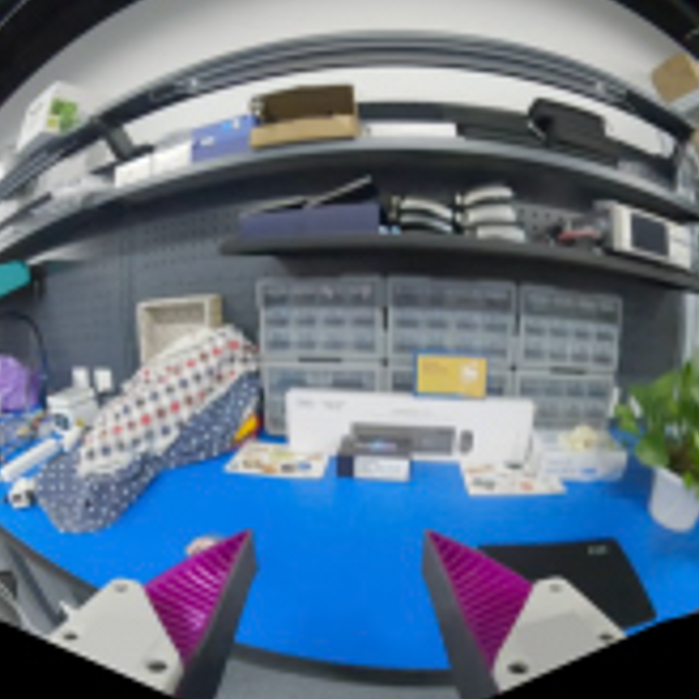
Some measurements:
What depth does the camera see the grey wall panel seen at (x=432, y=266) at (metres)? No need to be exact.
Roughly 0.93 metres.
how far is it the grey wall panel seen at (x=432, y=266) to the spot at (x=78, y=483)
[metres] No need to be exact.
Roughly 0.94 metres in a straight line.
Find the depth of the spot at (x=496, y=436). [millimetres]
The camera is 738 millimetres from the spot at (x=496, y=436).
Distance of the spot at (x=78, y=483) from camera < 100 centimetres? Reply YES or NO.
YES
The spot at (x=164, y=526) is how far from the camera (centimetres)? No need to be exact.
52 centimetres from the camera.
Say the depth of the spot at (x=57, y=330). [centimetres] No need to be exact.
Estimated at 120 centimetres.
